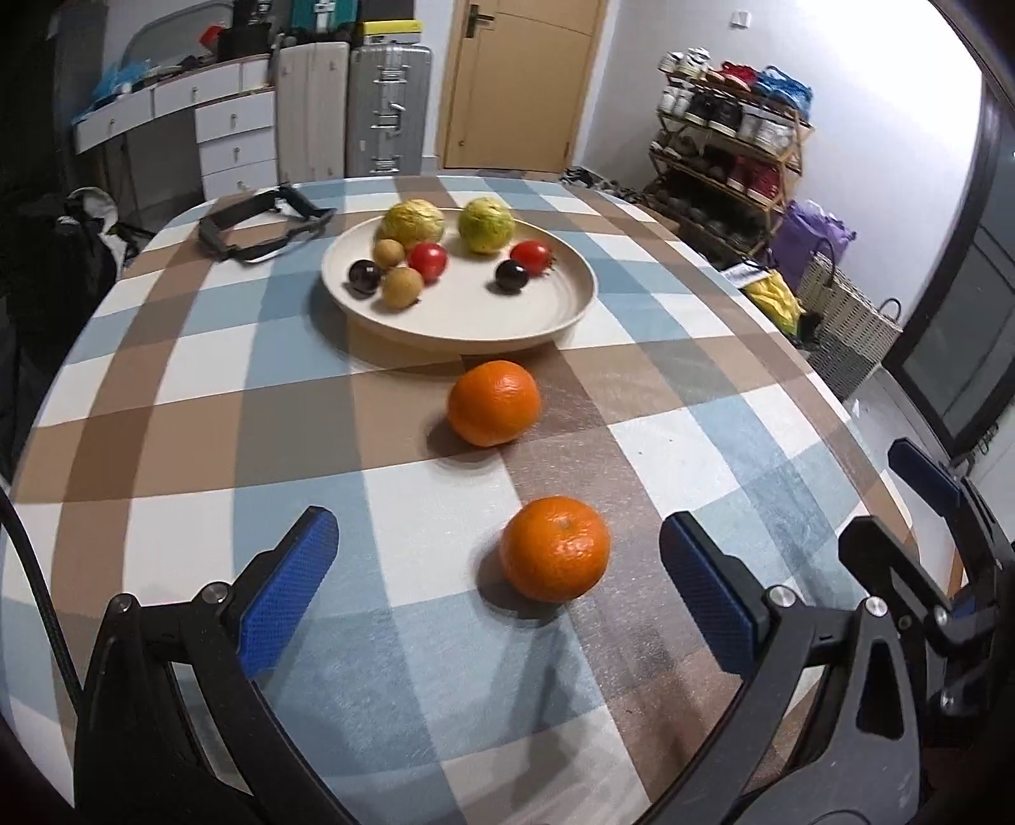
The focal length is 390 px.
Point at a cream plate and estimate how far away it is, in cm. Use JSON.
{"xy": [463, 313], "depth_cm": 29.2}
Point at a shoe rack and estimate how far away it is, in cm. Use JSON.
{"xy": [791, 162], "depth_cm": 109.7}
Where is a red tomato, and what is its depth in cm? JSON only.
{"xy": [428, 259], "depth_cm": 29.6}
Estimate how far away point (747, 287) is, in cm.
84.2
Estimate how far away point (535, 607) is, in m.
0.157
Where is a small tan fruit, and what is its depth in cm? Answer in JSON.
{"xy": [403, 285], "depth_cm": 26.9}
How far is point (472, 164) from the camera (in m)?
2.462
